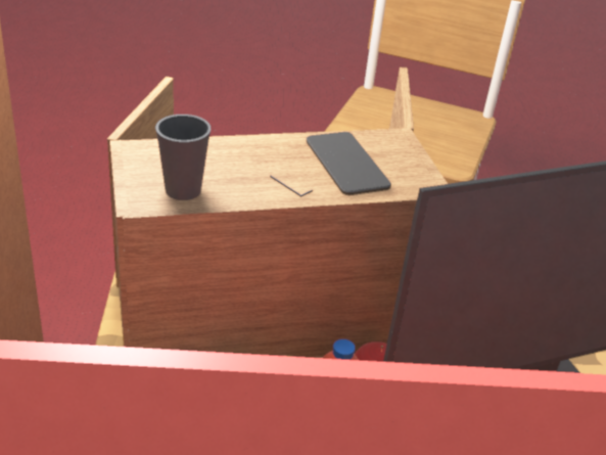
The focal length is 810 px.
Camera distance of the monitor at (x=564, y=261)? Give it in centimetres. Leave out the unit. 106.8
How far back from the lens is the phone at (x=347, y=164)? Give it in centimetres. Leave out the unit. 119.8
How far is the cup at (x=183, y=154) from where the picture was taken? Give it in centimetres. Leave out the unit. 104.7
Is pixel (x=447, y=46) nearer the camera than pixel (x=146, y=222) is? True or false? False.
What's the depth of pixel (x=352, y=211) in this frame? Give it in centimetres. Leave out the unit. 113.8
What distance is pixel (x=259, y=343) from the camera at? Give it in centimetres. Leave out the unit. 125.2
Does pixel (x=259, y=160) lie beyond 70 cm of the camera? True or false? True.
